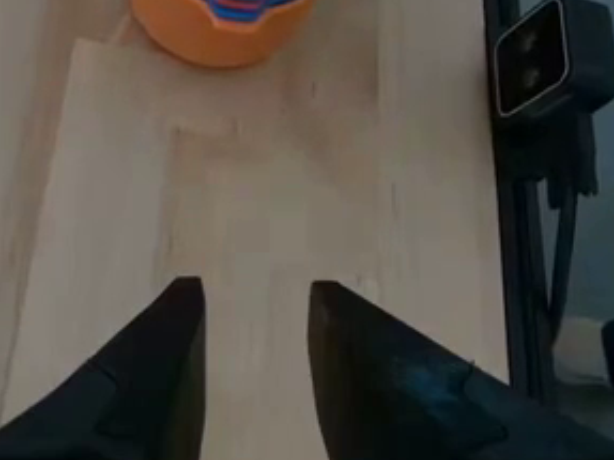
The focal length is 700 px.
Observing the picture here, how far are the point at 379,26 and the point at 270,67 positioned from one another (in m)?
0.063

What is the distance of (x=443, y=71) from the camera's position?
1.126 feet

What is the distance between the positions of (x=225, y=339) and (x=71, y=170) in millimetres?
91

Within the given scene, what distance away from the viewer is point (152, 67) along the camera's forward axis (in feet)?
0.963

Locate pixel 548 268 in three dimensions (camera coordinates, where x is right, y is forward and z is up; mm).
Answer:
(106, 328, -17)

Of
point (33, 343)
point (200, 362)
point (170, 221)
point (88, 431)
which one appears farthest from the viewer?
point (170, 221)

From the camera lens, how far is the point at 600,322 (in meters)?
1.229

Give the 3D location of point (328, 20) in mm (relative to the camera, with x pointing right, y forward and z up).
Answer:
(9, 332, 100)

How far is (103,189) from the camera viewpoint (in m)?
0.270

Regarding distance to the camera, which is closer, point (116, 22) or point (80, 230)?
point (80, 230)

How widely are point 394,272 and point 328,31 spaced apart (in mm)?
119

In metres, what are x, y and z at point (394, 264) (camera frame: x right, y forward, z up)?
(0.036, 0.302, -0.014)

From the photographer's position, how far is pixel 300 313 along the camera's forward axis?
0.282 meters

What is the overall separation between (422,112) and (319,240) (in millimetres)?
85

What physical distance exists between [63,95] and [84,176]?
38mm

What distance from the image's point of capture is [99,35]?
29.0 cm

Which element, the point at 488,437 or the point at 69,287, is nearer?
the point at 488,437

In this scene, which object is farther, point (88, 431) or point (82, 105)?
point (82, 105)

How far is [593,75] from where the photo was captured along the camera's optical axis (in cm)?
29.5

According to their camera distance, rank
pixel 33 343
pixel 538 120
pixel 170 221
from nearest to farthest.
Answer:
pixel 33 343 < pixel 170 221 < pixel 538 120

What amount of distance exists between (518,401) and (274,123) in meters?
0.242

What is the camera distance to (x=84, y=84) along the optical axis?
28.1 cm

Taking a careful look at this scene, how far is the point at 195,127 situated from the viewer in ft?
0.957
